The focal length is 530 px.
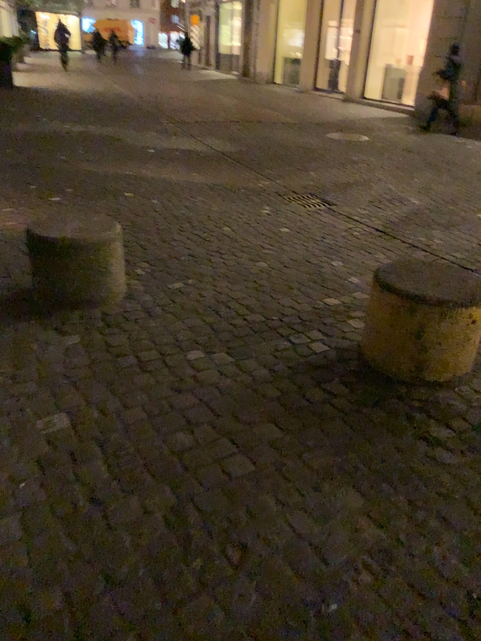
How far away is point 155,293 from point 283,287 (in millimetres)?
791

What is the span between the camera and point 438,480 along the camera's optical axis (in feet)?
5.82

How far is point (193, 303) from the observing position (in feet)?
9.95

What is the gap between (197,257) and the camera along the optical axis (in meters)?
3.72

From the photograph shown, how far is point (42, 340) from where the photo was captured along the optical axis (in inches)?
101

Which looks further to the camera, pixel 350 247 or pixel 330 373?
pixel 350 247

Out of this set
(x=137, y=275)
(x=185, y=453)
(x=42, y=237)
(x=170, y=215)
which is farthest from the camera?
(x=170, y=215)

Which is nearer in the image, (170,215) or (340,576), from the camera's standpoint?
(340,576)

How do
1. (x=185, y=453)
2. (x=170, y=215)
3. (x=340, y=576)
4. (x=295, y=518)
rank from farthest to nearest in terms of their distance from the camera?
(x=170, y=215)
(x=185, y=453)
(x=295, y=518)
(x=340, y=576)

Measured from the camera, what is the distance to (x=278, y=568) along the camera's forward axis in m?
1.44

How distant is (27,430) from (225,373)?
84 cm

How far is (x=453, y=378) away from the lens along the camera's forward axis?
228 centimetres

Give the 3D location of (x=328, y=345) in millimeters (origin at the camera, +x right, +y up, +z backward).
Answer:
(440, -159, -2629)

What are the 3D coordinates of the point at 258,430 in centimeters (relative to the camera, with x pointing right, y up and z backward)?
(7, -44, -198)

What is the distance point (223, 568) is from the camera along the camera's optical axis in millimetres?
1438

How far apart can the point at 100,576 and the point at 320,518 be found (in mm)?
652

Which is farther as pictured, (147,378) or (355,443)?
(147,378)

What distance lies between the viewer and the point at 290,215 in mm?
4805

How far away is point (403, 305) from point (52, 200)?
3.72 m

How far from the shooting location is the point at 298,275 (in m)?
3.52

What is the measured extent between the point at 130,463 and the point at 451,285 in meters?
1.49

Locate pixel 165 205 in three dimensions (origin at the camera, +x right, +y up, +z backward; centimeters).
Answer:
(-68, 99, -485)

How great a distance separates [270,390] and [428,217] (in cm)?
331
